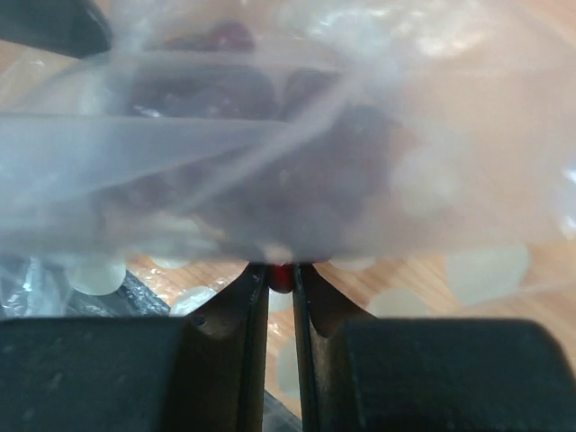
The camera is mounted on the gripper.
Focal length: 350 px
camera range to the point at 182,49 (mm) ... 193
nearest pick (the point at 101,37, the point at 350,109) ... point at 101,37
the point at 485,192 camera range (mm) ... 159
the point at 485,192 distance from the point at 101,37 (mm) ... 170
